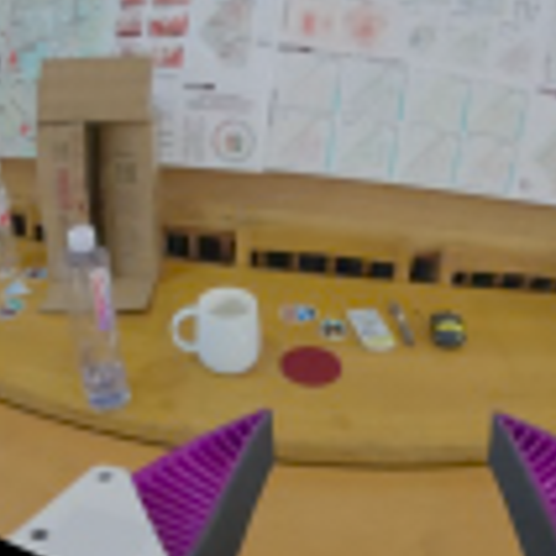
Prompt: The white mug @ (222, 327): more than 800 millimetres from the lens or not? (Y/N)
Response: N.

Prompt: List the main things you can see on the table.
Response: On the table there are a cardboard box, clear plastic bottles, a white mug, a dark red disc, some small stickers or cards, a thin grey object, and a small black and yellow object.

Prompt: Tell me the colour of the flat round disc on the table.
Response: The flat round disc is dark red.

Prompt: What depth would a depth sensor at the camera report for the cardboard box @ (97, 170) (millimetres)? A rough figure will do.
Response: 774 millimetres.

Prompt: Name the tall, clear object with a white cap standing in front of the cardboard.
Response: A plastic bottle.

Prompt: How far is the wooden table @ (427, 396) from where the picture was taken (millimetres)? A rough figure will do.
Response: 607 millimetres.

